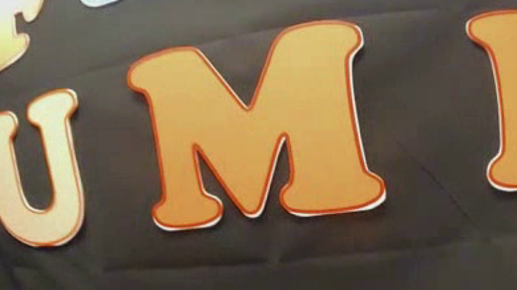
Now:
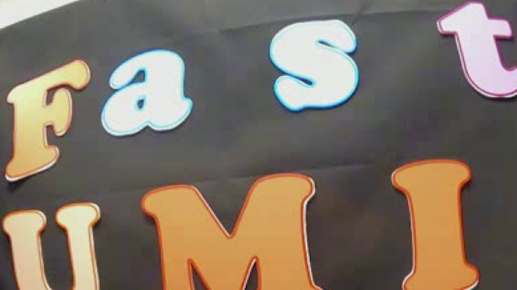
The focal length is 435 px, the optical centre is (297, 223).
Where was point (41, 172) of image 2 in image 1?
[10, 65]
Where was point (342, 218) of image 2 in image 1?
[401, 80]
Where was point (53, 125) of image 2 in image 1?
[23, 12]
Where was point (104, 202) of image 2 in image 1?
[82, 85]
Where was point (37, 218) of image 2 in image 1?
[8, 121]
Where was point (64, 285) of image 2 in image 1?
[43, 198]
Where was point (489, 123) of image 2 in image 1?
out of view
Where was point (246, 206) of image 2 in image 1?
[269, 66]
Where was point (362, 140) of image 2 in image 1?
out of view
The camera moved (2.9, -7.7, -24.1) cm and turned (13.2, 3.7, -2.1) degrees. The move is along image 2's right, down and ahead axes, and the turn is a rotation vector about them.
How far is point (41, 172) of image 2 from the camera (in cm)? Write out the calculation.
In image 1: (10, 65)
Lens distortion: too large to triangulate
Estimated depth: about 99.5 cm
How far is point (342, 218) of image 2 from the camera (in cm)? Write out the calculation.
In image 1: (401, 80)
Lens distortion: too large to triangulate
Estimated depth: about 89.1 cm
